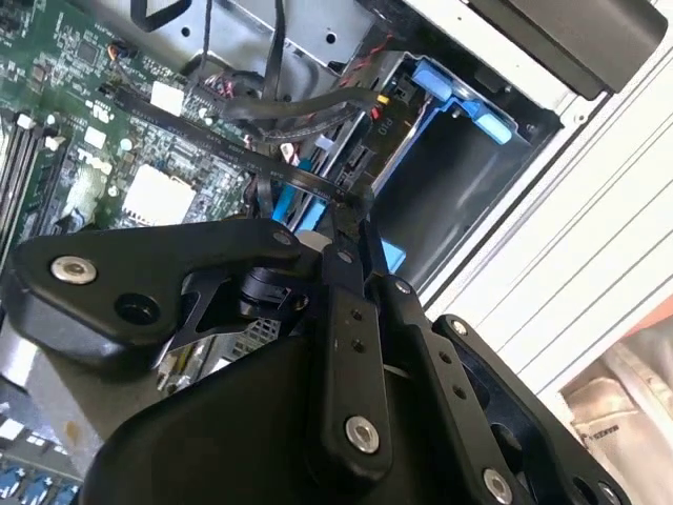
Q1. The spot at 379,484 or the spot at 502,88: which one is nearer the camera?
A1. the spot at 379,484

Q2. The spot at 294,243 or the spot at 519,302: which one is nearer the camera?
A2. the spot at 294,243

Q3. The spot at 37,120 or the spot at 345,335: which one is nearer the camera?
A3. the spot at 345,335

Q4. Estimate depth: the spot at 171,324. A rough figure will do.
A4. 7cm

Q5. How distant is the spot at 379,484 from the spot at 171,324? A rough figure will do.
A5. 4cm

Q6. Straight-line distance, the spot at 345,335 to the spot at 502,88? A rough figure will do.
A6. 13cm

